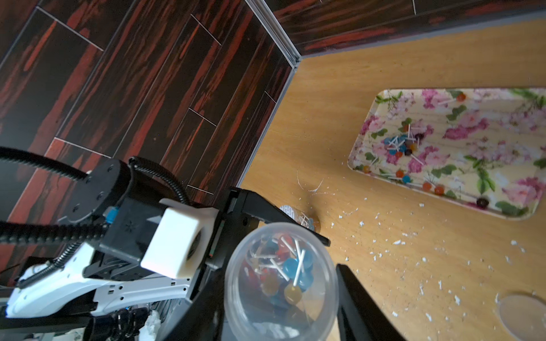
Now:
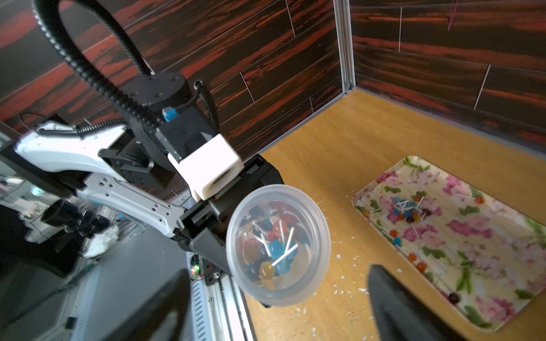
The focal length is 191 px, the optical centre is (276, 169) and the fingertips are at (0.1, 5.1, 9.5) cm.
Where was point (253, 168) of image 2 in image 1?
[232, 202]
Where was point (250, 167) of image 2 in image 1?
[230, 203]
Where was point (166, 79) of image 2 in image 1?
[103, 172]
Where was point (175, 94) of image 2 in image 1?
[115, 185]
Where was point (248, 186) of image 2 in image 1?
[236, 224]
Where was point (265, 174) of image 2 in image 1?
[245, 203]
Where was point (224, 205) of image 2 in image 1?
[222, 257]
